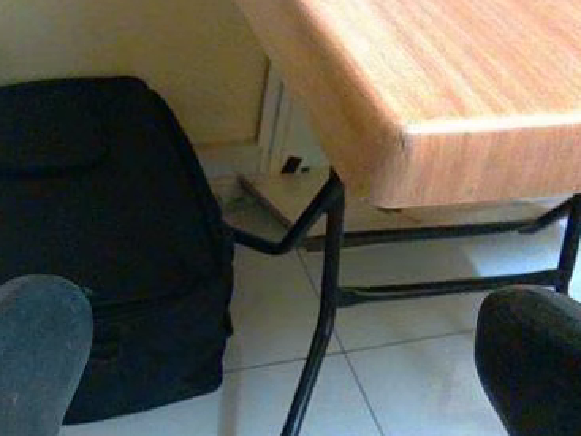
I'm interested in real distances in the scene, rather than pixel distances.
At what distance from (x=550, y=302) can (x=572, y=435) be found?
22 millimetres

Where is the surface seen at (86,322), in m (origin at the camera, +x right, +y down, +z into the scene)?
(-0.033, 0.017, 0.099)

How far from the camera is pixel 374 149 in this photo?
0.15m

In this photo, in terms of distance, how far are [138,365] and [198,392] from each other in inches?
4.66

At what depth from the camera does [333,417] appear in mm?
887

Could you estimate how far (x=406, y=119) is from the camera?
0.15 metres

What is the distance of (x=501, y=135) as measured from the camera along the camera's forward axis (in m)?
0.15

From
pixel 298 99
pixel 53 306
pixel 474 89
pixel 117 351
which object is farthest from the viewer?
pixel 117 351

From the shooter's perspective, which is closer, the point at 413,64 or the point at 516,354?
the point at 516,354

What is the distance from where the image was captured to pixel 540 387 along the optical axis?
0.09m

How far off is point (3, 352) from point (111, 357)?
0.74 m

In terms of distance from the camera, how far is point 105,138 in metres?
0.90

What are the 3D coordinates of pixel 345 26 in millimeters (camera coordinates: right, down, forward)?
(14, -50, 178)

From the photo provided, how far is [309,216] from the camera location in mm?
774

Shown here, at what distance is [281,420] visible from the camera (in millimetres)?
868

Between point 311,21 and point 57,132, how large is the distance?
782mm

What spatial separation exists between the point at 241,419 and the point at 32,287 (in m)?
0.82

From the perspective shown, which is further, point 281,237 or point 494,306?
point 281,237

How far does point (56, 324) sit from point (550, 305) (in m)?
0.07

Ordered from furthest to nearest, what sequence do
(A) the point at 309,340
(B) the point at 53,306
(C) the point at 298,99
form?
1. (A) the point at 309,340
2. (C) the point at 298,99
3. (B) the point at 53,306

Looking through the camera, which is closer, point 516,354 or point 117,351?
point 516,354

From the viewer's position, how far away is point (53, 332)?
8.4cm

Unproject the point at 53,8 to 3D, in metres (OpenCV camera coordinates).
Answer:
(-0.342, -0.301, 0.920)
